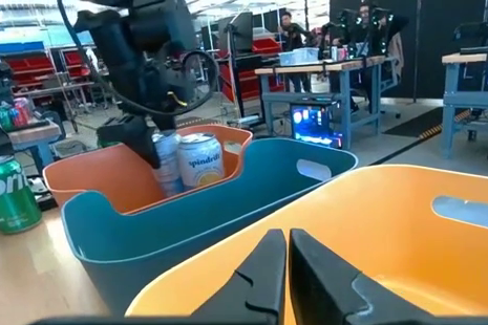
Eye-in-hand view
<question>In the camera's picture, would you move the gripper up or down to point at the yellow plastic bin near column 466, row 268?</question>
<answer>down</answer>
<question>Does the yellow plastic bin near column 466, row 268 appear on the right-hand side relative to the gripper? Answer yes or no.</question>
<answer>Yes</answer>
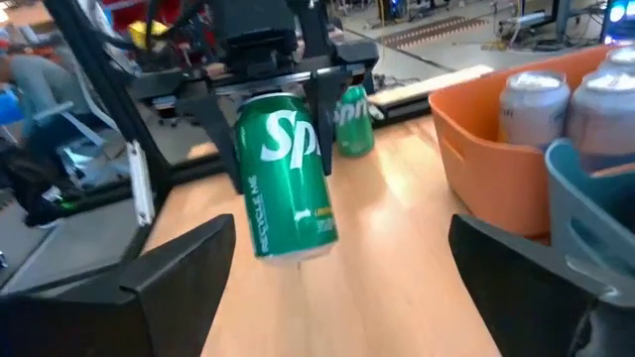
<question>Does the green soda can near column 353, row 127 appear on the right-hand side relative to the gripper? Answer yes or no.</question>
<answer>Yes</answer>
